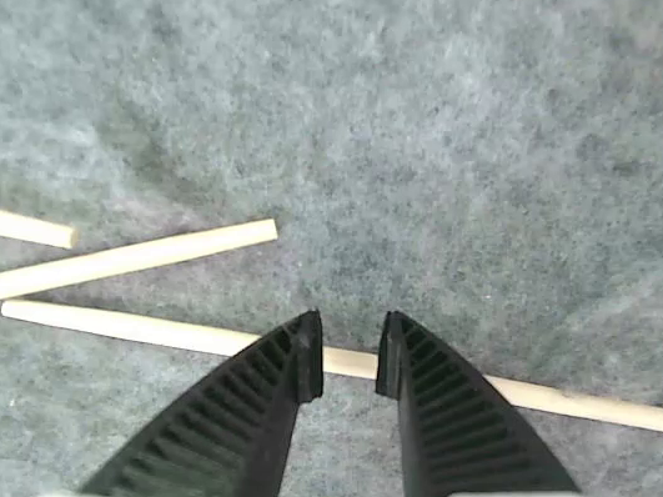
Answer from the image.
the spot at pixel 634,302 to the single chopstick at pixel 576,398 straight line = 2.7cm
the spot at pixel 209,272 depth value = 13.2cm
camera range to the single chopstick at pixel 576,398 = 13.5cm
depth to the spot at pixel 598,290 = 13.3cm
point-to-point distance the spot at pixel 441,43–the spot at pixel 179,78 = 5.6cm
the spot at pixel 176,65–the spot at pixel 209,272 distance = 4.6cm
